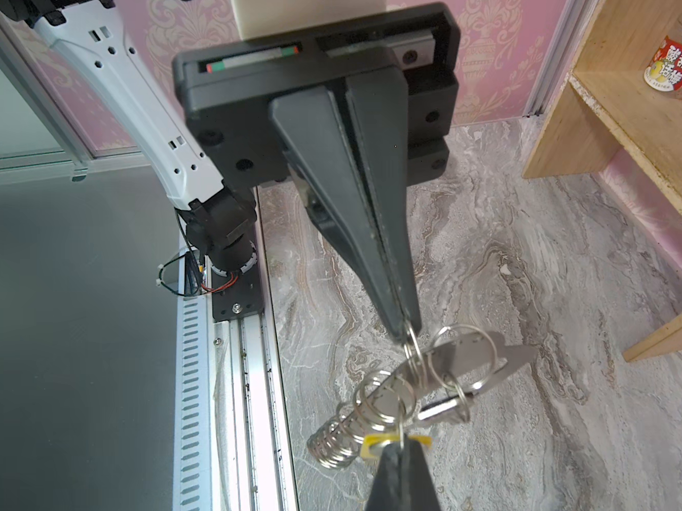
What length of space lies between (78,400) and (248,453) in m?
0.226

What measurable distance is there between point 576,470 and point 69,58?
27.41 inches

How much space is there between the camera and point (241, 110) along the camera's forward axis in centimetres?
12.2

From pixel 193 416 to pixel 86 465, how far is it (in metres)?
0.114

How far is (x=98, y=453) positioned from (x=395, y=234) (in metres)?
0.507

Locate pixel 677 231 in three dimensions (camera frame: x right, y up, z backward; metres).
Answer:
(0.636, 0.043, -0.554)

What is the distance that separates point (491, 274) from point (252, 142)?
1.716ft

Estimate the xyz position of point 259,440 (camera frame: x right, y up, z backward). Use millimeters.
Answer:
(-96, -216, -449)

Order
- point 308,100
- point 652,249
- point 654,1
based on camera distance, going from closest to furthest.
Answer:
point 308,100 → point 654,1 → point 652,249

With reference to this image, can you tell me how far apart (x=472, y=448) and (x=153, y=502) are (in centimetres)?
37.4

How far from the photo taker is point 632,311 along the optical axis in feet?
1.649

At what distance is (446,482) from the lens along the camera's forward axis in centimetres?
39.9

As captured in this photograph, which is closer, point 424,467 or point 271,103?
point 424,467

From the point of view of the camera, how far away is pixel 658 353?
1.465ft

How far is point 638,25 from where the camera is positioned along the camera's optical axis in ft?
1.524

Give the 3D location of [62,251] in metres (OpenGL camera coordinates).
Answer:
(-0.428, 0.005, -0.633)

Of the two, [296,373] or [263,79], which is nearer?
[263,79]

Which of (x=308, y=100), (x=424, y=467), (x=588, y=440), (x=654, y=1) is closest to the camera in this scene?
(x=424, y=467)

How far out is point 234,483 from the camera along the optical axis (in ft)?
1.395

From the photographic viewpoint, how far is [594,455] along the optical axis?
0.396 m

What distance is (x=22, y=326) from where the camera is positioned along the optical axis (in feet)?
1.840

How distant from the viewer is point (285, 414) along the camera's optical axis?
465 millimetres
